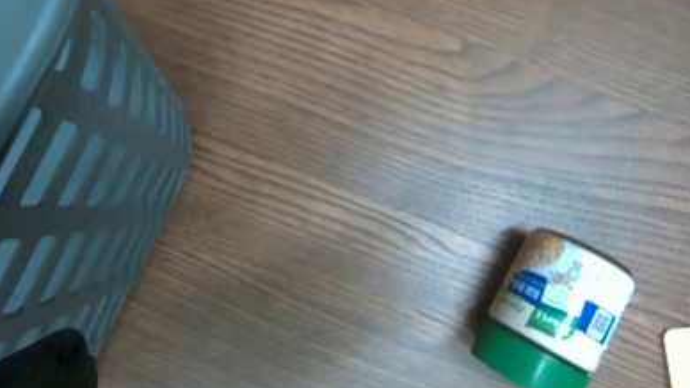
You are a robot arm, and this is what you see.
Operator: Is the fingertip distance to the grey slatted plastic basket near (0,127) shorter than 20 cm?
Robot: yes
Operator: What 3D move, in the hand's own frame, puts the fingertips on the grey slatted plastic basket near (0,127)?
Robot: 6.6 cm left, 3.4 cm up, 2.2 cm forward
